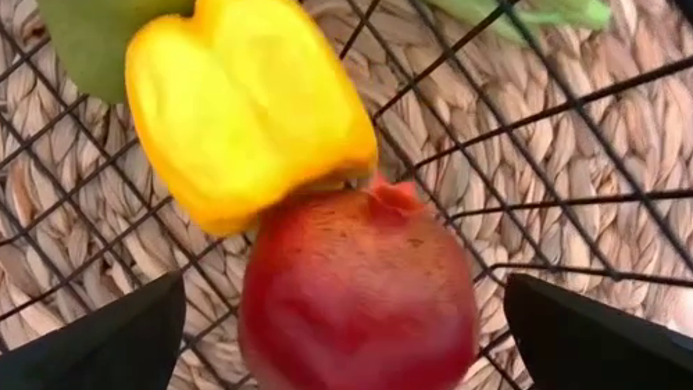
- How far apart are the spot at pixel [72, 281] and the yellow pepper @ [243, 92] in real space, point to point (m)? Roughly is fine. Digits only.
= 0.14
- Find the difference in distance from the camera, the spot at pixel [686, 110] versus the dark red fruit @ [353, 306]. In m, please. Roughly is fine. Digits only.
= 0.11
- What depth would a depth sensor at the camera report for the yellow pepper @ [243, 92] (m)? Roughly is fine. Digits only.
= 0.12
